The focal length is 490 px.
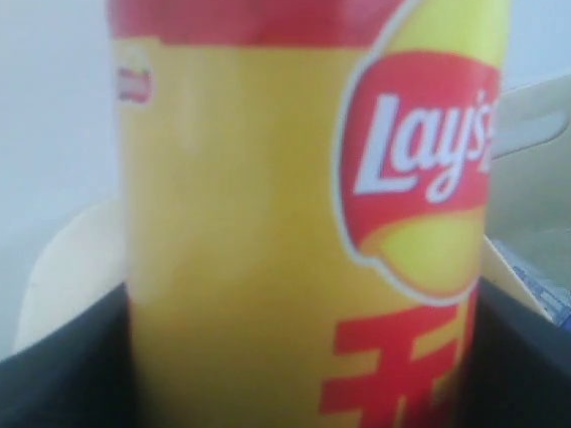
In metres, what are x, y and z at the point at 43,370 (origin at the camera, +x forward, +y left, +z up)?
(0.073, 0.034, -0.022)

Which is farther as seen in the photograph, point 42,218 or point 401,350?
point 42,218

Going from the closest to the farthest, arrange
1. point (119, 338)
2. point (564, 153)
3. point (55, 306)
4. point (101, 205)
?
point (119, 338) < point (55, 306) < point (101, 205) < point (564, 153)

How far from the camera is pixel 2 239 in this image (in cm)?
26.4

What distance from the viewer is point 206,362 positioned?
7.5 cm

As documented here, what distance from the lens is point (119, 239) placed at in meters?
0.262

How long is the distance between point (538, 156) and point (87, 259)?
260 millimetres

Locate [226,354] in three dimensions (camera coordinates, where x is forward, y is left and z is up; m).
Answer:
(0.075, 0.009, -0.021)

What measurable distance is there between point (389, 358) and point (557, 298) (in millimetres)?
234

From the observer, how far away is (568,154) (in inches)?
11.53

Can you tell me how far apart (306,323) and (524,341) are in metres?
0.035

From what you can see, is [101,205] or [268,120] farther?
[101,205]

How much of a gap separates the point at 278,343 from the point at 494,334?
39 millimetres

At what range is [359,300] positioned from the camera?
0.072 meters

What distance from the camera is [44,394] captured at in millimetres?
69

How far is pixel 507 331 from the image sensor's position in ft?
0.267

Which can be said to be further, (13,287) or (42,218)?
(13,287)

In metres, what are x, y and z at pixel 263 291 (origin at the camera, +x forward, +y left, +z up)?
(0.070, 0.003, -0.011)

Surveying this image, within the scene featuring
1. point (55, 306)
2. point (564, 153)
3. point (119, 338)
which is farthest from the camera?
point (564, 153)

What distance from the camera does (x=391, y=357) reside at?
2.92 inches

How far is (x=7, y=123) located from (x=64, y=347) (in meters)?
0.185

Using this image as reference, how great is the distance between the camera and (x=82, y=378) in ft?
0.253

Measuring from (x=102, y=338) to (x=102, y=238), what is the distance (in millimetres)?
181
